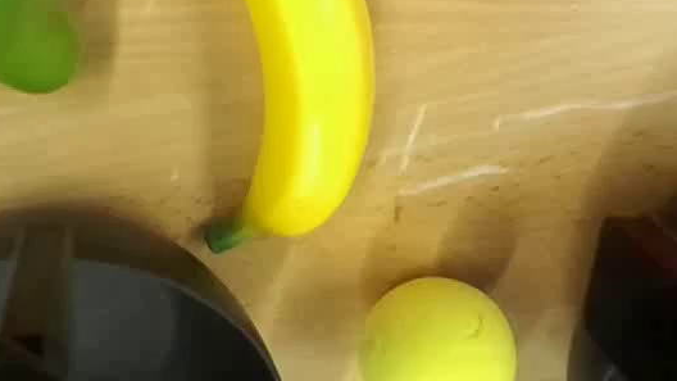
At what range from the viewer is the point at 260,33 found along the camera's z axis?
29.1 centimetres

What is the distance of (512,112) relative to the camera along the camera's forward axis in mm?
348

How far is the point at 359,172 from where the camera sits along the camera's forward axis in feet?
1.150

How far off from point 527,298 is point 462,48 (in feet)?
0.368

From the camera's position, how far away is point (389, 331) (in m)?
0.364

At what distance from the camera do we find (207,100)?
0.327 m

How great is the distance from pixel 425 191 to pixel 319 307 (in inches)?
2.48

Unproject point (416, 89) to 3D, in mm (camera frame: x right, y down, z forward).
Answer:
(26, -35, 338)

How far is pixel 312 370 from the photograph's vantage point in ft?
1.279

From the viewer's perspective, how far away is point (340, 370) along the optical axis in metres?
0.392

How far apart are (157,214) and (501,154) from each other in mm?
128

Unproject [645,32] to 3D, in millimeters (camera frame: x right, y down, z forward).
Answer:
(102, -53, 341)

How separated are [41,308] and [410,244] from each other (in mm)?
257

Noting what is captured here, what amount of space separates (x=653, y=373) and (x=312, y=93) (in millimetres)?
165

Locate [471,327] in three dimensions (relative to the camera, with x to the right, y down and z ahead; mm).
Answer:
(48, 52, 362)

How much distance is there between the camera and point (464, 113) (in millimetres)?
345

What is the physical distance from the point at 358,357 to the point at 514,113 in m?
0.117

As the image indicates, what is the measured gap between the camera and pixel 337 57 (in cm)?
28.7
